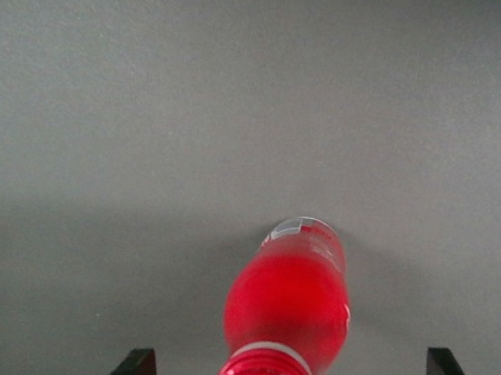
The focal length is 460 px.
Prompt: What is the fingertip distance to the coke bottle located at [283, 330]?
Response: Around 9 mm.

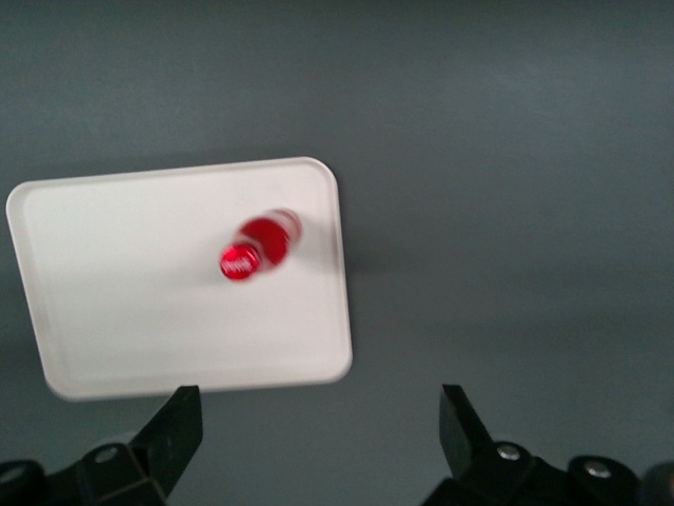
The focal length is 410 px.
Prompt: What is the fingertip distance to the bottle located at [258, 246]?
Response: Around 180 mm.

